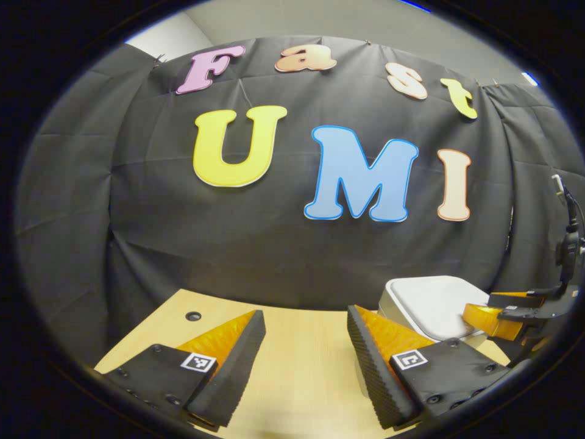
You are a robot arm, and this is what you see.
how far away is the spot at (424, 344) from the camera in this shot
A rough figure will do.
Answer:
It's about 6 centimeters away.
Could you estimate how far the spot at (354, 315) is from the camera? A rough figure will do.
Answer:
The depth is 11 centimeters.
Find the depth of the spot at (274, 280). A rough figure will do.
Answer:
Approximately 56 centimeters.
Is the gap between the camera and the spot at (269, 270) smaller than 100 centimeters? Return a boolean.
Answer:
True
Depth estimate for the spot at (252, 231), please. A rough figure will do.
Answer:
55 centimeters or so.
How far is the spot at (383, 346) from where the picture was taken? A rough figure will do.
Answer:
The depth is 7 centimeters.
